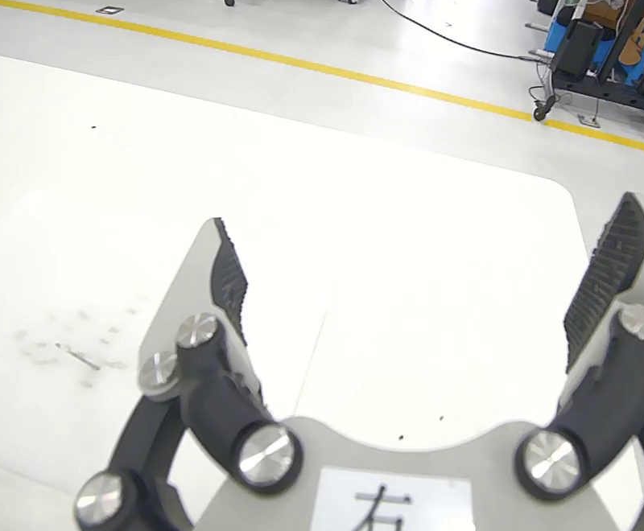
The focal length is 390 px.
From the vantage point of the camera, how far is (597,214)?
1.38 metres

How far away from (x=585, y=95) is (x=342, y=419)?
2.39 m

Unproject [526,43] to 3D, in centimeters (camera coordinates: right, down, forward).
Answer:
(160.6, -174.4, 256.1)

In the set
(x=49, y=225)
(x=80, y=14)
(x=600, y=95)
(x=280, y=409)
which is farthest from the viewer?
(x=80, y=14)

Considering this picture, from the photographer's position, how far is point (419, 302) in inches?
13.60

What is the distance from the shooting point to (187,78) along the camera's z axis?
192.4 cm

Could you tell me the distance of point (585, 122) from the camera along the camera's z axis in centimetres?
183.4

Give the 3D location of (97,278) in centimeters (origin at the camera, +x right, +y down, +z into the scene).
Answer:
(-18.1, 0.9, 35.3)

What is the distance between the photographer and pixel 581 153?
1.65m

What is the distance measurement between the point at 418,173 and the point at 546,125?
183.1 centimetres

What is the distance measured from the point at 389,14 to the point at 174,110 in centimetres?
286.3

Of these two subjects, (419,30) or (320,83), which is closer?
(320,83)

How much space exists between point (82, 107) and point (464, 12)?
3435 mm

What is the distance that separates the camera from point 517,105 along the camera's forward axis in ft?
6.30

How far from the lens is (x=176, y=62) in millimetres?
2011

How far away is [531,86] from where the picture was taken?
6.831ft

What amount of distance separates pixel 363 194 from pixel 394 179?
0.154 feet

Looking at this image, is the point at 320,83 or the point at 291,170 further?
the point at 320,83

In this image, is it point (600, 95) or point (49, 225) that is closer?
point (49, 225)

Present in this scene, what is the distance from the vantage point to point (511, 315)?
0.34m

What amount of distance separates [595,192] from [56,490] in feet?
6.10

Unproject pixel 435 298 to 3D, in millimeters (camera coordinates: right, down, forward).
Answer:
(106, 30, 348)

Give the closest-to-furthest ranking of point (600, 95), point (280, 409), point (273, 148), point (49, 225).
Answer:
point (280, 409) → point (49, 225) → point (273, 148) → point (600, 95)
